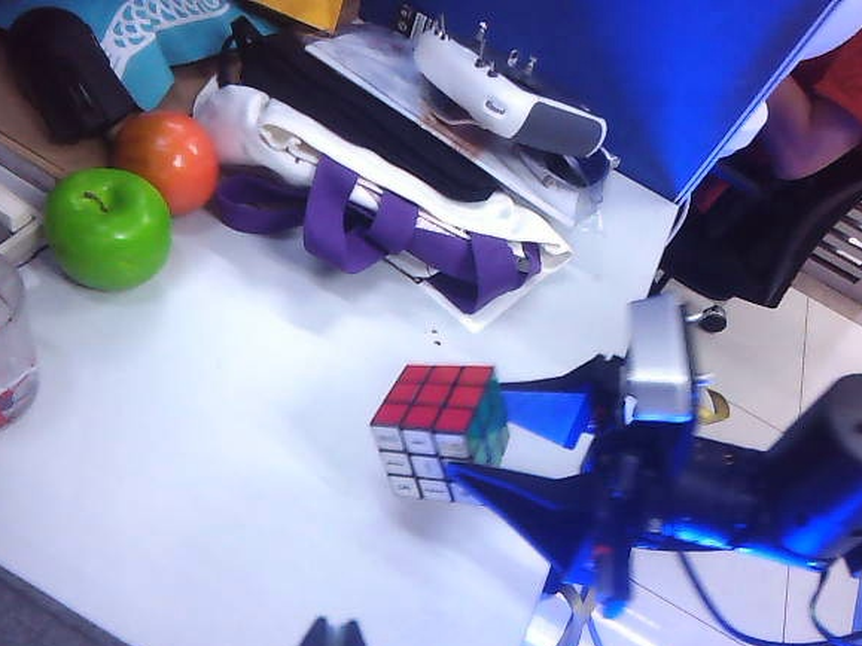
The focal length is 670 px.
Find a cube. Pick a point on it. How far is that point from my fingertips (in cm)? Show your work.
Where the fingertips would meet: at (335, 629), depth ≈ 9.5 cm
Cube: at (442, 413), depth ≈ 36.6 cm
Ahead = object depth − fingertip depth = 36.6 − 9.5 = 27.1 cm
Right of the fingertips ≈ 3.2 cm
Down from the fingertips ≈ -0.9 cm
Total distance = √(ahead² + right² + down²) = √(27.1² + 3.2² + (-0.9)²) = 27.3 cm
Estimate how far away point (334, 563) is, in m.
0.417
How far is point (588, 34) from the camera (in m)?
0.683
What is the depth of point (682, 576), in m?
1.356
